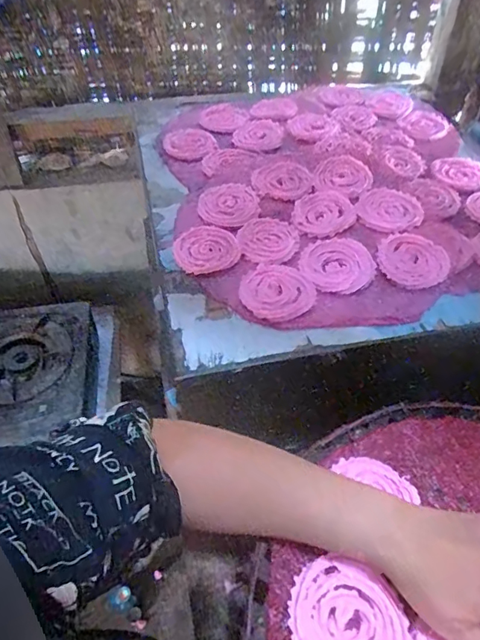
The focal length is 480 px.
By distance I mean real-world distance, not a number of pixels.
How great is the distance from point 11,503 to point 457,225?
59.6cm

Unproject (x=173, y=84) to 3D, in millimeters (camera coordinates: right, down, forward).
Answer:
(-153, -545, 1113)

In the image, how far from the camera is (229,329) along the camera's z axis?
51.8 centimetres

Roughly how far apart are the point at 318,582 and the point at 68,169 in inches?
40.64

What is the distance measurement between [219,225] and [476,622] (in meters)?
0.48

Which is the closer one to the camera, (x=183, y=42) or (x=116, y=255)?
(x=183, y=42)

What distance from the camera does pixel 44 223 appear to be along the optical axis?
113.1 cm

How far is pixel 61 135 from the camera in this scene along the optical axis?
1069 millimetres

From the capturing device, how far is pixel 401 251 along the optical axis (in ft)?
1.91

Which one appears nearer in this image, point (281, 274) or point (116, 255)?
point (281, 274)

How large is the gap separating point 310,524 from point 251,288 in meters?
0.28

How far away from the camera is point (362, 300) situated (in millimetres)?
546

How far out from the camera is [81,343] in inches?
41.66

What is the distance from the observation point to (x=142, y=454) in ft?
1.05

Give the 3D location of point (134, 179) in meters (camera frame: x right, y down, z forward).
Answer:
(-0.234, -0.313, 1.072)

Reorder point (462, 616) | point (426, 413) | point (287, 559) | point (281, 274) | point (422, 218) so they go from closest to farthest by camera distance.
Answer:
point (462, 616)
point (287, 559)
point (426, 413)
point (281, 274)
point (422, 218)

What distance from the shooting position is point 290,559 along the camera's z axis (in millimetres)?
397

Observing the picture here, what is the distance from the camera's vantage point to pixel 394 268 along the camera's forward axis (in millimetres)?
570

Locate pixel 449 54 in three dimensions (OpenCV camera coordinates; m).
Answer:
(0.459, -0.581, 1.055)

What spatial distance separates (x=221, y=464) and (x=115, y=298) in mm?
1002

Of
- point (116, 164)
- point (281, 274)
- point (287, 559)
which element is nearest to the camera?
point (287, 559)

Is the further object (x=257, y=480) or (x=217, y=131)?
(x=217, y=131)

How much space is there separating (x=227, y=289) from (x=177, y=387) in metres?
0.13
